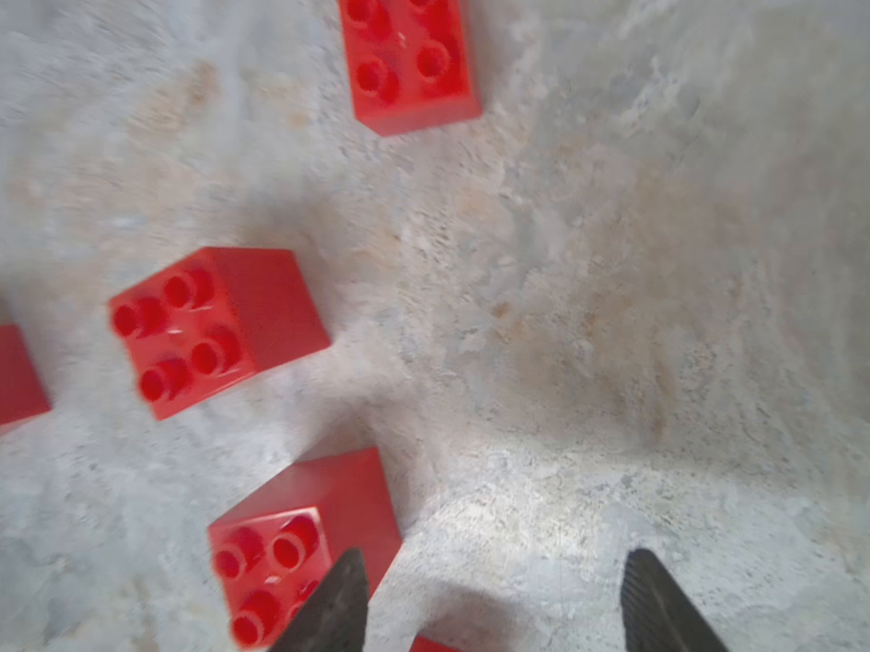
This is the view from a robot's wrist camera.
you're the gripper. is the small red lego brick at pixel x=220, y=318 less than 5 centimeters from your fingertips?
Nope.
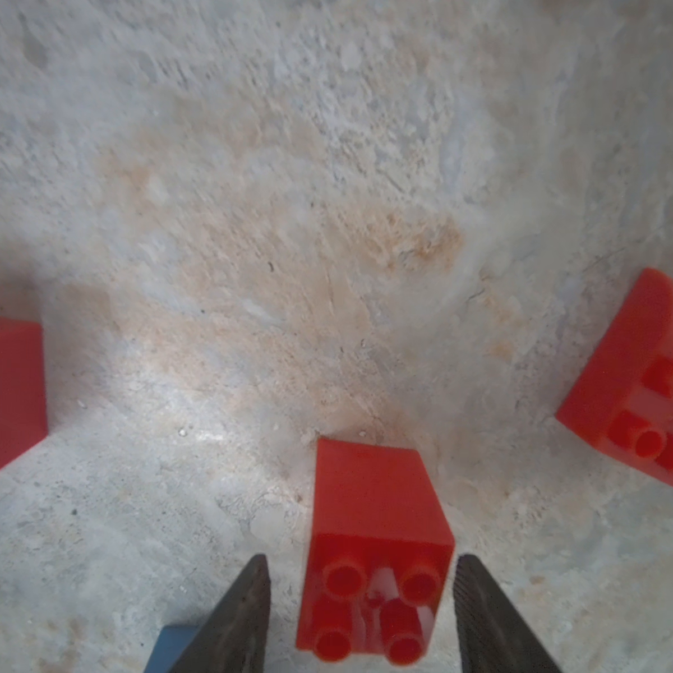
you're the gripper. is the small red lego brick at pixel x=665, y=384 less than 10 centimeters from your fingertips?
Yep.
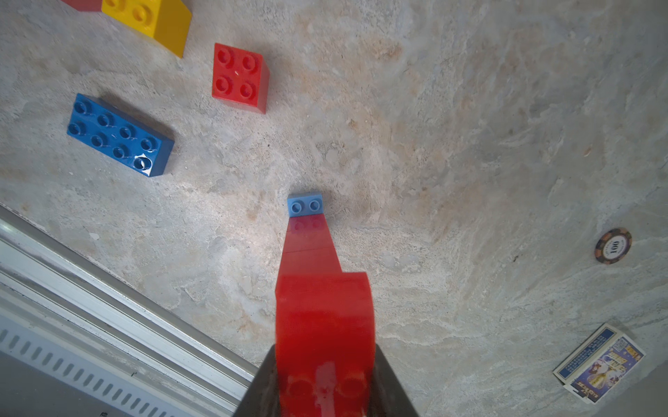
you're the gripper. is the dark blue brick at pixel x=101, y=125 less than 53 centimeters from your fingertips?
Yep.
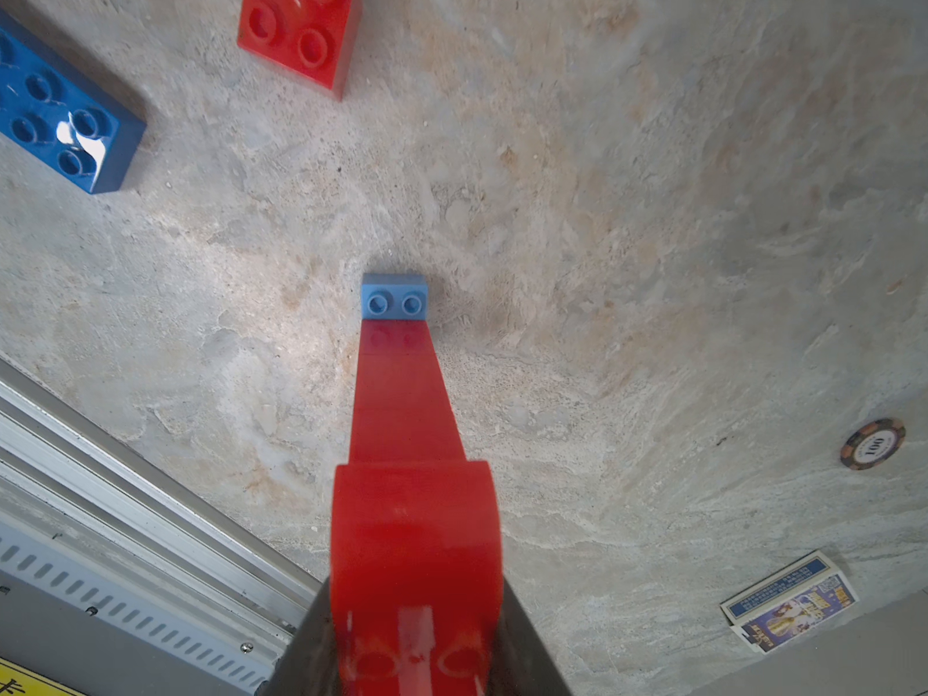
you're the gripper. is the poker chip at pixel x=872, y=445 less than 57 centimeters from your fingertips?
Yep.
